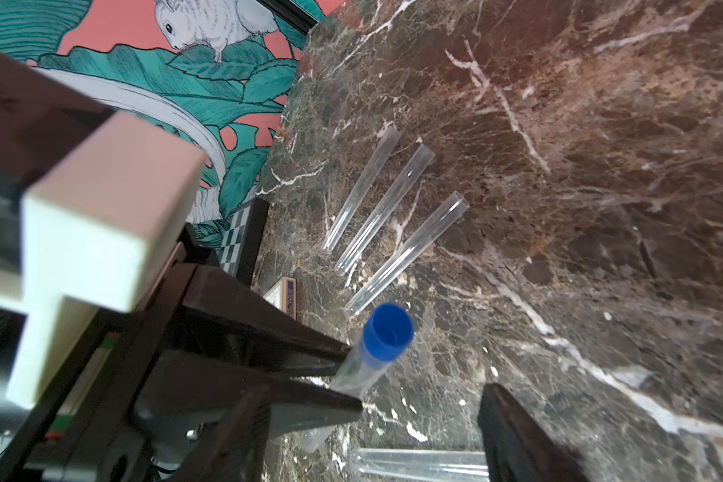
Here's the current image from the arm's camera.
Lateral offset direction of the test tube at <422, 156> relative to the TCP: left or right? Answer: Right
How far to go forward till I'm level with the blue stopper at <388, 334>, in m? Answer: Approx. 0.015 meters
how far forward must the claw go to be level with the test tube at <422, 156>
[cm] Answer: Approx. 20.4 centimeters
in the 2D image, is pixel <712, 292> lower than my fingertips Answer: No
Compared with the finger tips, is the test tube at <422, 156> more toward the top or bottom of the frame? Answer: Top
